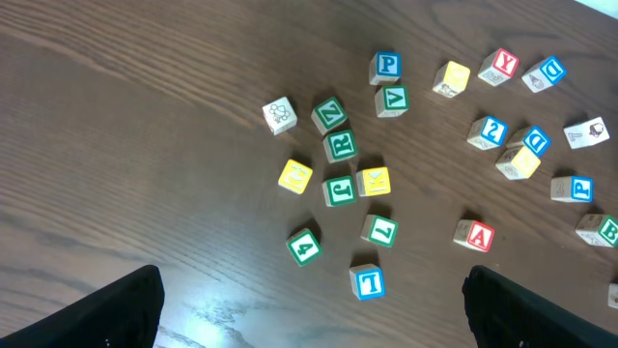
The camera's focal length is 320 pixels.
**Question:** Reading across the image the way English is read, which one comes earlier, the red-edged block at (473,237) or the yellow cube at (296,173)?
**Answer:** the yellow cube

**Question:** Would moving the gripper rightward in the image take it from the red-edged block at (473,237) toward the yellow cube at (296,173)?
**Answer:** no

